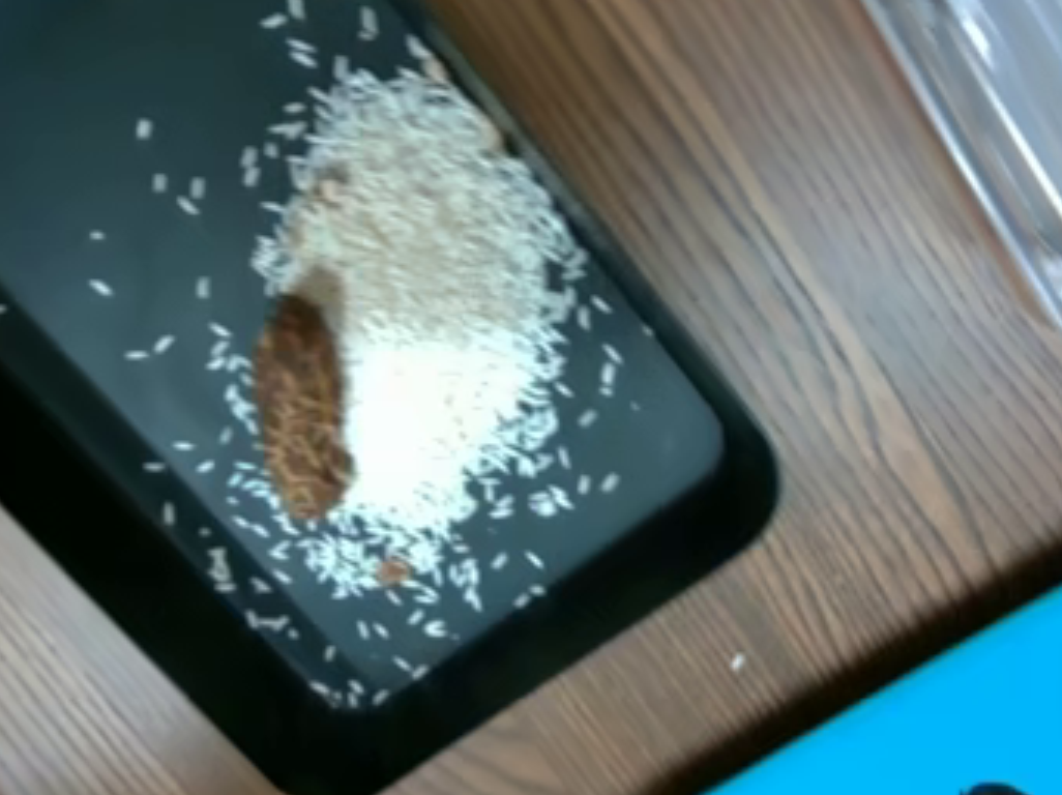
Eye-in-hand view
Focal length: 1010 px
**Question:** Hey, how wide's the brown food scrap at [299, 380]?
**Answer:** 2.4 centimetres.

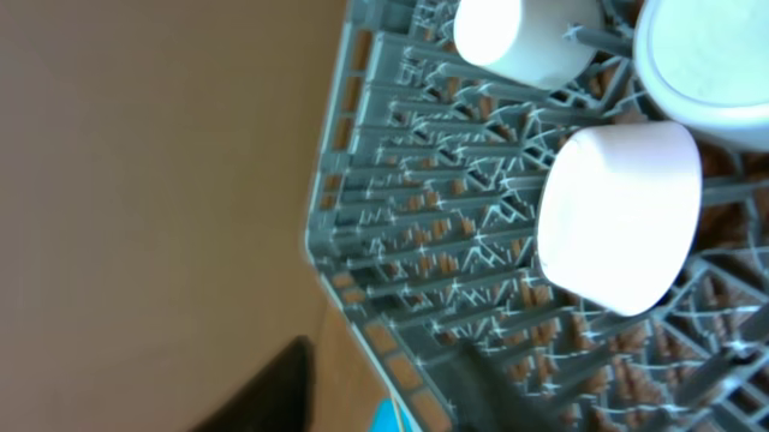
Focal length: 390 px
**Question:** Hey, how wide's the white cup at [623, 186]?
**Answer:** 8.4 centimetres.

